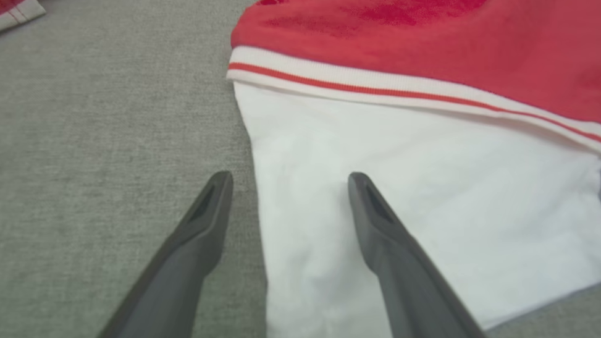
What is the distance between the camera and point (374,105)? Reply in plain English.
The estimated depth of point (374,105) from the camera is 0.135 m.
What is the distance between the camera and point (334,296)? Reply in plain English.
The estimated depth of point (334,296) from the camera is 0.095 m.
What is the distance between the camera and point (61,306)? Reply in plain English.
The estimated depth of point (61,306) from the camera is 0.089 m.
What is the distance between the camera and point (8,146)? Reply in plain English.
The estimated depth of point (8,146) from the camera is 0.120 m.
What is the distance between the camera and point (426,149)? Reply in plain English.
The estimated depth of point (426,149) from the camera is 0.121 m.
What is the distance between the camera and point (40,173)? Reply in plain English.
The estimated depth of point (40,173) from the camera is 0.114 m.
